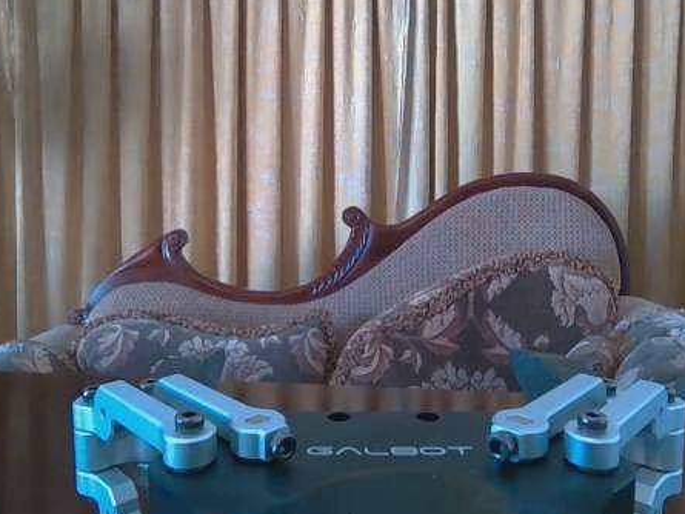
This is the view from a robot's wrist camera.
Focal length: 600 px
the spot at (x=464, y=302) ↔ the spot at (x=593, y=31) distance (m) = 1.4
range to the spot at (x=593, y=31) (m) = 2.3
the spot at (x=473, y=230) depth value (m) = 1.8
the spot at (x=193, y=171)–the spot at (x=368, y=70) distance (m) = 0.8
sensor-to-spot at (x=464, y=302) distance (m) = 1.6
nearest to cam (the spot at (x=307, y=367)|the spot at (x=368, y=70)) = spot at (x=307, y=367)
